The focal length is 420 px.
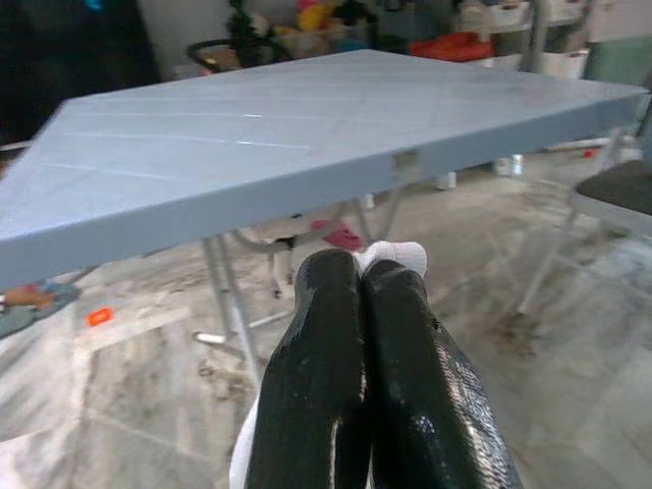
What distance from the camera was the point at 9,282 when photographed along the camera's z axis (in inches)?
12.79

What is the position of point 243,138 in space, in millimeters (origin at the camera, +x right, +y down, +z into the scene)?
(-103, -125, 493)

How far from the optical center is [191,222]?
355 millimetres

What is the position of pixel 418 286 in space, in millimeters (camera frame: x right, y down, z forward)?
(18, 9, 84)

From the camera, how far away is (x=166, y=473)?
2.988ft

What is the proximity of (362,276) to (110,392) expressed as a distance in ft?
4.074

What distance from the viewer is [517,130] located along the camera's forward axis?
47.2 centimetres

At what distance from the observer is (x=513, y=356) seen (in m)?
1.087

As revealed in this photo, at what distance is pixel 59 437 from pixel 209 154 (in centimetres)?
95.6

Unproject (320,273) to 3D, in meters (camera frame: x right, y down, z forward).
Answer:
(-0.002, 0.006, 0.085)

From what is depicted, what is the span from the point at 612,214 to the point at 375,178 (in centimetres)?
77.1

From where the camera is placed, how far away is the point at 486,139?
1.486 ft

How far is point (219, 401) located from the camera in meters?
1.056

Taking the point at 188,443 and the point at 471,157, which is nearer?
the point at 471,157

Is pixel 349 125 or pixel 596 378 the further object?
pixel 596 378

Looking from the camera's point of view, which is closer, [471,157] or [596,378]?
[471,157]

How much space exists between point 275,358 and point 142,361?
128.8 cm

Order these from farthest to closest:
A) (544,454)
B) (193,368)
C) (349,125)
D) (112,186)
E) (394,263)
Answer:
1. (193,368)
2. (544,454)
3. (349,125)
4. (112,186)
5. (394,263)

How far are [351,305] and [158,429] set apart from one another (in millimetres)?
1112

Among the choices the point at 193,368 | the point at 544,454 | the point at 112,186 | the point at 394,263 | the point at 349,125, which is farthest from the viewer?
the point at 193,368

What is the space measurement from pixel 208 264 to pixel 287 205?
0.429 metres

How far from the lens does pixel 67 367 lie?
3.931ft

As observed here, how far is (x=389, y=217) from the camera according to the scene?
2.948ft
